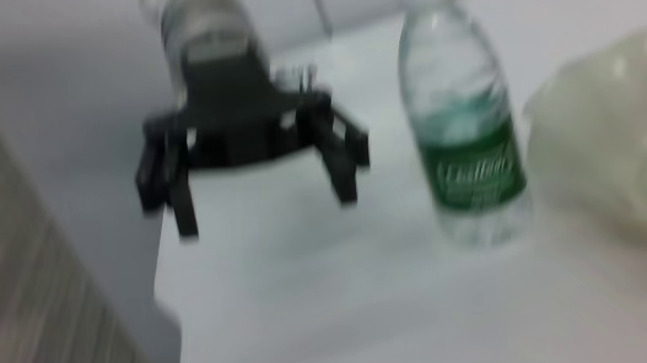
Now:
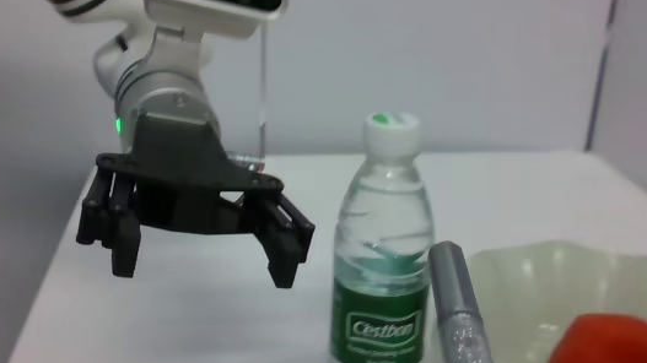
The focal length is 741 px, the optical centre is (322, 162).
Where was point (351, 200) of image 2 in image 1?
[405, 61]
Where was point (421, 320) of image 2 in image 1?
[513, 150]
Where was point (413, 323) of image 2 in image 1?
[504, 155]
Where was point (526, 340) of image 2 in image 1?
[635, 138]
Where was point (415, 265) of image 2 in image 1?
[490, 102]
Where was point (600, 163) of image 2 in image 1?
out of view
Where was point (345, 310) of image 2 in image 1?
[435, 167]
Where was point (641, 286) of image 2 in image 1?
out of view
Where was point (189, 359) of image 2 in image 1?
[312, 253]
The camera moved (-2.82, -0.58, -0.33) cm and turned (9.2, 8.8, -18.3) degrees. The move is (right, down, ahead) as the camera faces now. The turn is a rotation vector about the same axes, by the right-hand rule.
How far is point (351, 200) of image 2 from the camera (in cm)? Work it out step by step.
In image 1: (405, 61)
Lens distortion: small
Without the rotation = (405, 61) rotated by (-9.2, -8.8, 18.3) degrees = (301, 192)
Disparity in x = 301 - 351 = -50 px
Pixels from centre = 301 - 322 = -21 px
Depth = (focal length * move right - pixels from centre * move ahead) / disparity = (741 * (-2.82) - (-21) * (-0.33)) / (-50) = (-2089.62 - 6.93) / (-50) = -2096.55 / (-50) = 41.9 cm
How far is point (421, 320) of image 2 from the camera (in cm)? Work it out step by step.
In image 1: (513, 150)
Lens distortion: small
Without the rotation = (513, 150) rotated by (-9.2, -8.8, 18.3) degrees = (374, 309)
Disparity in x = 374 - 421 = -47 px
Pixels from centre = 374 - 322 = 52 px
Depth = (focal length * move right - pixels from centre * move ahead) / disparity = (741 * (-2.82) - 52 * (-0.33)) / (-47) = (-2089.62 - (-17.16)) / (-47) = -2072.46 / (-47) = 44.1 cm
